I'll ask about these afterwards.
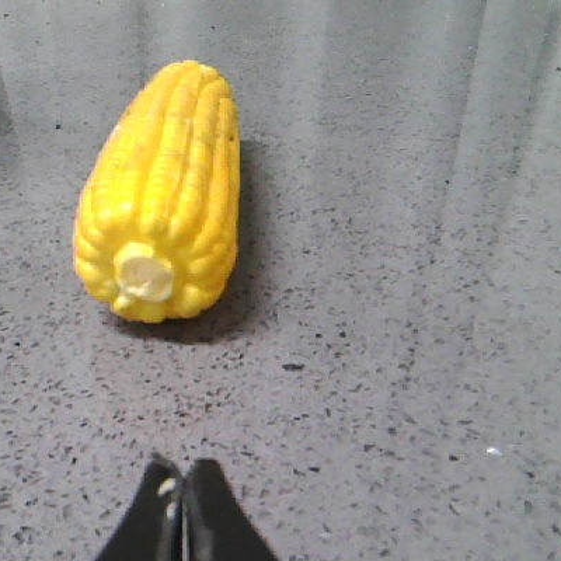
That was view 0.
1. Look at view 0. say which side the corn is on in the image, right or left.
Left
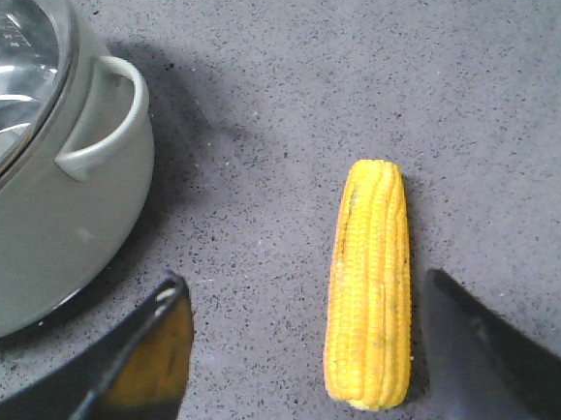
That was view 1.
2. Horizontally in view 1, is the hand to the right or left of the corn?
Left
